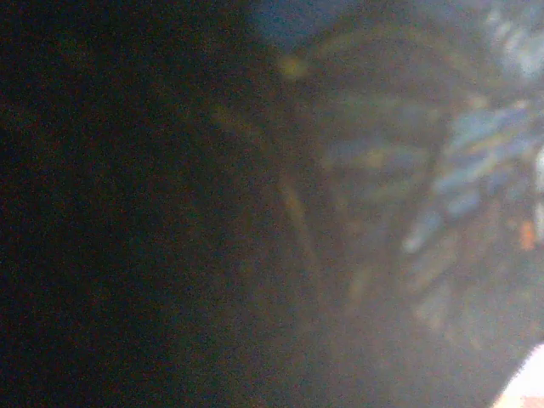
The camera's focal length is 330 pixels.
| Euclidean distance the surface at (94, 308) to the surface at (304, 344) (inches) | 0.9 |
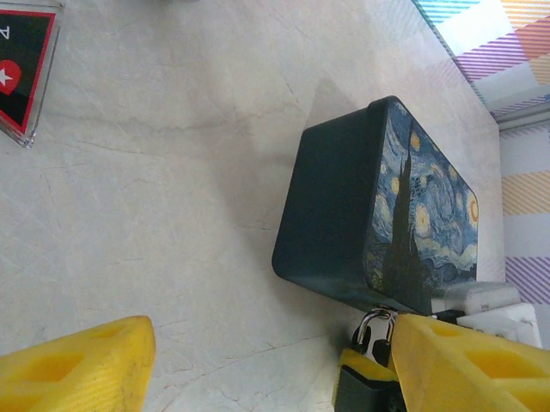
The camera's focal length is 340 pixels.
| Euclidean distance the surface at (521, 54) to the surface at (350, 252) (inches) | 23.9 |
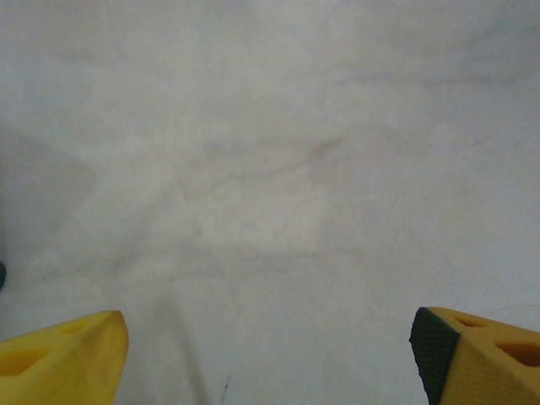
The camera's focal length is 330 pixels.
| Euclidean distance the surface at (525, 218) to the surface at (50, 190) (inches) | 9.9 |
